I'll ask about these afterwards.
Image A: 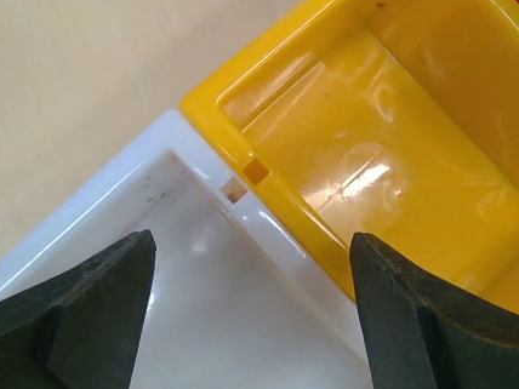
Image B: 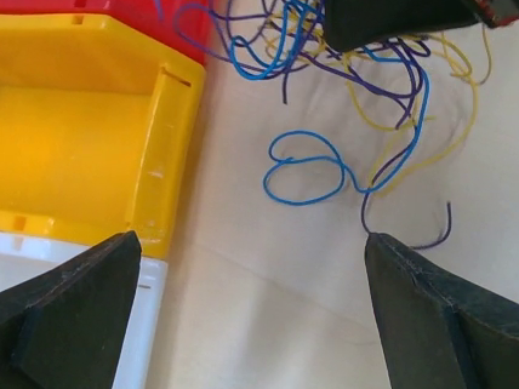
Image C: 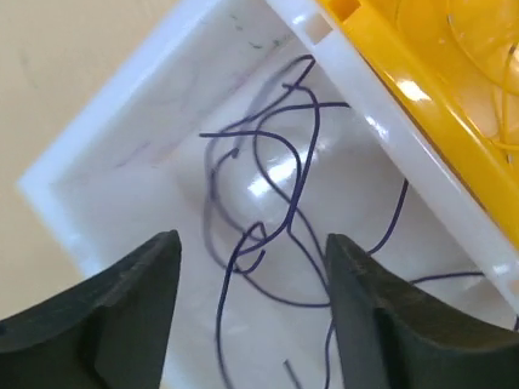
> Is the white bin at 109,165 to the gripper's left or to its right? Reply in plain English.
Left!
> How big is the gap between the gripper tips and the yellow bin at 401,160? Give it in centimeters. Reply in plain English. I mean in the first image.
It's 12.0 cm.
